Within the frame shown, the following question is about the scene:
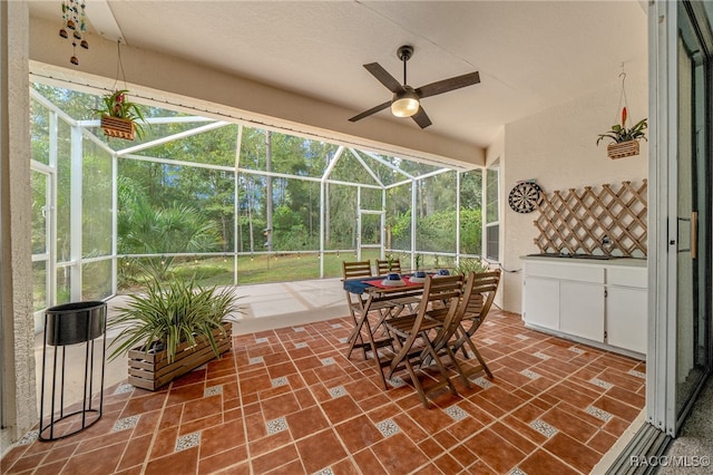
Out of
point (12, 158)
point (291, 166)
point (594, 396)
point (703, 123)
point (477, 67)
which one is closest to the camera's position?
point (12, 158)

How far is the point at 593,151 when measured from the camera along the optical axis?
10.6ft

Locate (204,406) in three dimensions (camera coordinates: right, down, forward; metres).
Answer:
(-1.07, 1.19, 1.90)

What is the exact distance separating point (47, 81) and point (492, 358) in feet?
15.6

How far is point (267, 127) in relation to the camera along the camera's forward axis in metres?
3.40

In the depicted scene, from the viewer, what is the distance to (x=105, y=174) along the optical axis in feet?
14.4

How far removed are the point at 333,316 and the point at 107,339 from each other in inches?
102

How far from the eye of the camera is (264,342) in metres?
2.99

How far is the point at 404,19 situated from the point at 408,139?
2.14 m

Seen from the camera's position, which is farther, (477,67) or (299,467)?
(477,67)

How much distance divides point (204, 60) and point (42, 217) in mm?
2502

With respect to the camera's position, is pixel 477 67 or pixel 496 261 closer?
pixel 477 67

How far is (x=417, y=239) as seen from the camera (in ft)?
21.6

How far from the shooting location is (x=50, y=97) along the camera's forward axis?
10.2 ft

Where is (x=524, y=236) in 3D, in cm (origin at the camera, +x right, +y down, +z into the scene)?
(243, -1, 391)

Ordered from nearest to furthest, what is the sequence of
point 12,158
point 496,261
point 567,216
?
point 12,158
point 567,216
point 496,261

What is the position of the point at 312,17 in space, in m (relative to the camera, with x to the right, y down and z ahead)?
(-0.33, -1.67, 2.05)

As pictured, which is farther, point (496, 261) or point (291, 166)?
point (291, 166)

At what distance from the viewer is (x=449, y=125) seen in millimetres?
4086

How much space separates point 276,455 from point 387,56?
312 centimetres

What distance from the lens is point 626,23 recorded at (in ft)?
6.96

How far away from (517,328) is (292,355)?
2.81 m

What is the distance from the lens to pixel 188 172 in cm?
509
